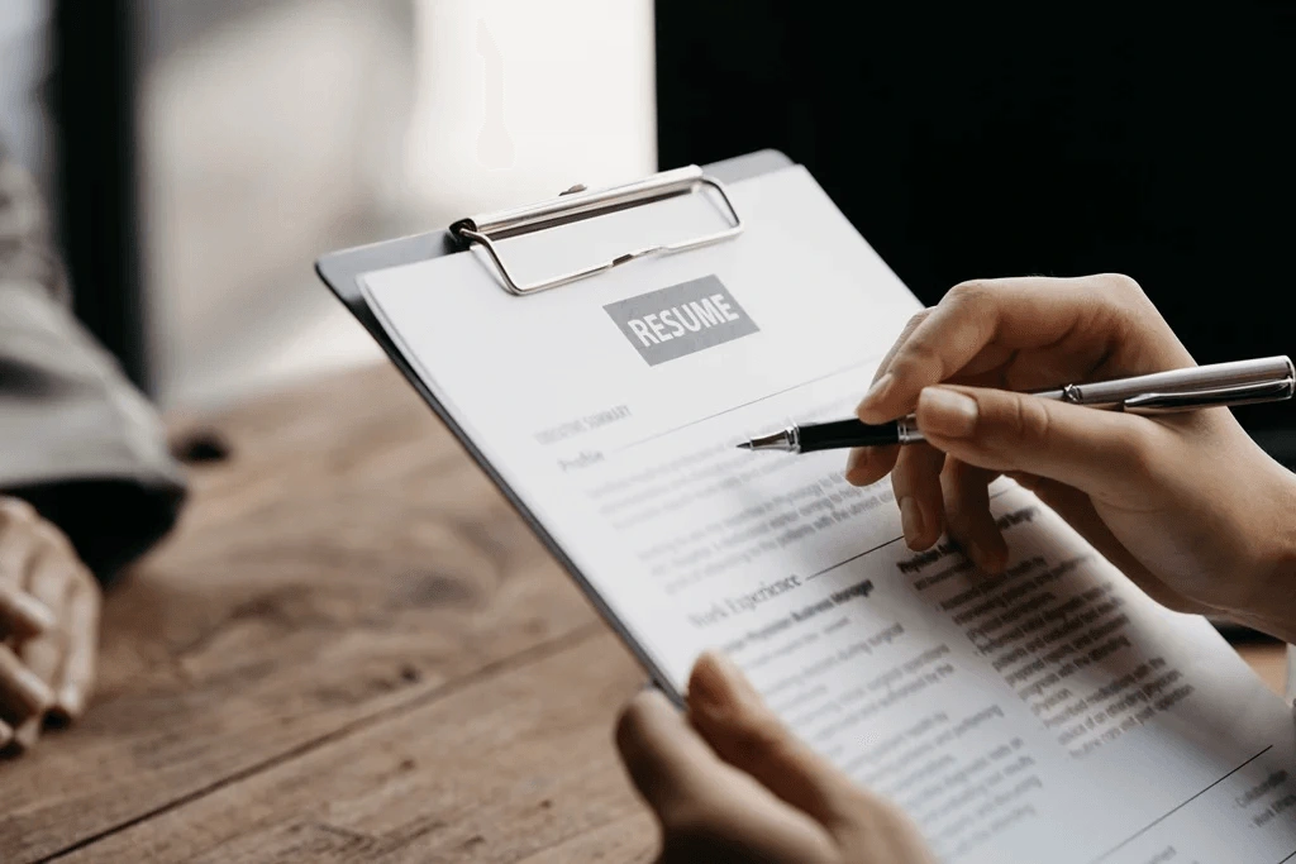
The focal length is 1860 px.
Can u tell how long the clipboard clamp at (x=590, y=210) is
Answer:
~0.110 m.
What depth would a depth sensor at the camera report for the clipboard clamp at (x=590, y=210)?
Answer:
~0.737 m.
